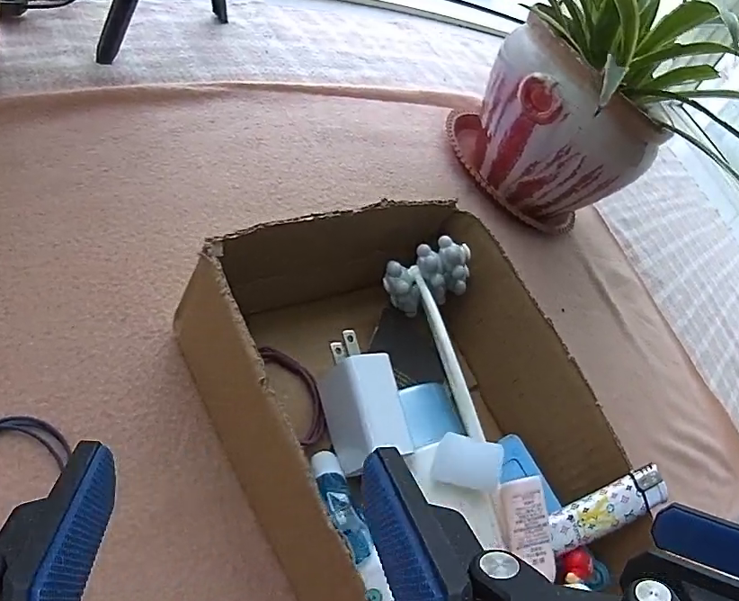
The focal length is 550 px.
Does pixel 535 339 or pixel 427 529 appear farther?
pixel 535 339

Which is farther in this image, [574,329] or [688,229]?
[688,229]

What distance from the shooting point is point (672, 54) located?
1.047 feet

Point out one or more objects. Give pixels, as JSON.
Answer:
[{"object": "dark hair tie", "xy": [7, 473]}]

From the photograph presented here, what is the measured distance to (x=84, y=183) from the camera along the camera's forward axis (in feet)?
0.868

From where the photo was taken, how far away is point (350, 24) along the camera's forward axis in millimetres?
551

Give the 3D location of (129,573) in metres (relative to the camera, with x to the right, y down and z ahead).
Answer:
(-0.087, 0.105, 0.177)

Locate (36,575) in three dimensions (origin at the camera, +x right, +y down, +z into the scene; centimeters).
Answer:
(-4.7, 4.2, 6.3)

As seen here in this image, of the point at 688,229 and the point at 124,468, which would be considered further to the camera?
the point at 688,229

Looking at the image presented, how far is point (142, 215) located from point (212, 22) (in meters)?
0.256

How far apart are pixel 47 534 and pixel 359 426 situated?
6.30 inches

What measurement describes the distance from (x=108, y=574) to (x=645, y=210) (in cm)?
73.7

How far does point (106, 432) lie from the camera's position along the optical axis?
8.01 inches

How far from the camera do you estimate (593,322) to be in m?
0.439

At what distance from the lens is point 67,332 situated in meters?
0.217

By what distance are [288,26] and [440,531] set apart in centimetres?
50.4

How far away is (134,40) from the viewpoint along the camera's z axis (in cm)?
36.4

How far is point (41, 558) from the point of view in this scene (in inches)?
2.64
